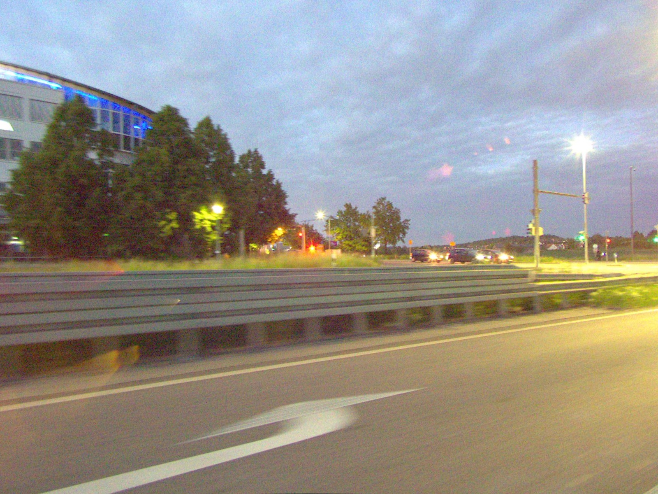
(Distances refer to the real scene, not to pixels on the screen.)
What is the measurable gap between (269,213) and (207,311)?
43.2m

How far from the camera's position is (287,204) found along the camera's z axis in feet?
166

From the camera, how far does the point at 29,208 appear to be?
83.9ft

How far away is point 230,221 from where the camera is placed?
2988 centimetres

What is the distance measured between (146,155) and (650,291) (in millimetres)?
26739

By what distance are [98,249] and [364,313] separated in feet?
98.0

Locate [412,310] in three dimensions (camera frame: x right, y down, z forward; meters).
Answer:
(1.72, 1.27, 8.47)

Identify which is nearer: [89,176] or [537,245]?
[89,176]

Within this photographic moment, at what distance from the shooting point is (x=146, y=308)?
4.85 metres

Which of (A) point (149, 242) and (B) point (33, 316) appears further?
(A) point (149, 242)

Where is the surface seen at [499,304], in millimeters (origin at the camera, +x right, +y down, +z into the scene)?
(4136, 1339, 10027)

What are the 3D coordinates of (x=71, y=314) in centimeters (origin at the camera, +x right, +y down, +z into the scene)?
(-328, 82, 502)

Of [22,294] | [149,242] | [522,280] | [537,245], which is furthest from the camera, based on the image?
[537,245]

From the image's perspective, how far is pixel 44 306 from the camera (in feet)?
13.8

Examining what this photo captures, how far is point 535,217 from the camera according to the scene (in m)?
31.8

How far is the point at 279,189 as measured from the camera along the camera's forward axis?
155 ft

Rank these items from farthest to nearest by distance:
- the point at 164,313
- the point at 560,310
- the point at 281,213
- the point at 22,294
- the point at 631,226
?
the point at 631,226 → the point at 281,213 → the point at 560,310 → the point at 164,313 → the point at 22,294

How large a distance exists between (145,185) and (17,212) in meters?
8.80

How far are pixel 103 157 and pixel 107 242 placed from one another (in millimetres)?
7730

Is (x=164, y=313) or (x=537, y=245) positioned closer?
(x=164, y=313)

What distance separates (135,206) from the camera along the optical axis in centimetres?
2544

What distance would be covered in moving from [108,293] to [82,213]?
85.9 feet

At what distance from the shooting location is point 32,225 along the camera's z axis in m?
24.8
